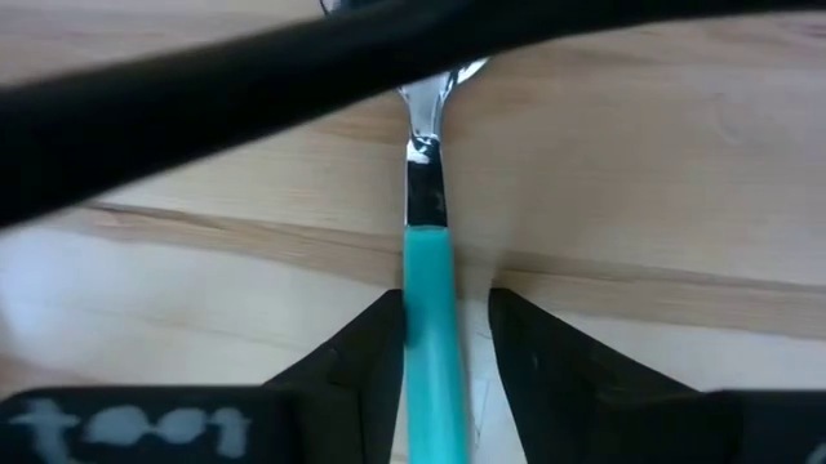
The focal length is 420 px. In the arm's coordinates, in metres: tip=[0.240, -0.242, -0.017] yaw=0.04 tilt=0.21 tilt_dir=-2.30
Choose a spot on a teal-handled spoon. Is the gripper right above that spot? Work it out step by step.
Teal-handled spoon: pixel (429, 297)
Spot straight below the gripper: (455, 307)
Gap right in the image ≈ -0.007 m
Gap up in the image ≈ 0.003 m
Image right, in the arm's axes = (cos(yaw), sin(yaw)) = (cos(0.04), sin(0.04)) = (0.999, 0.040)
Image up, in the arm's axes = (-sin(yaw), cos(yaw)) = (-0.040, 0.999)
Move = gap right × image right + gap up × image up = -0.007 × (0.999, 0.040) + 0.003 × (-0.040, 0.999) = (-0.007, 0.003) m
Goal = tip + move = (0.240, -0.242) + (-0.007, 0.003) = (0.233, -0.239) m
Distance to move = √((-0.007)² + 0.003²) = 0.008 m
Lined up (within 0.02 m)? 0.008 < 0.02, so yes
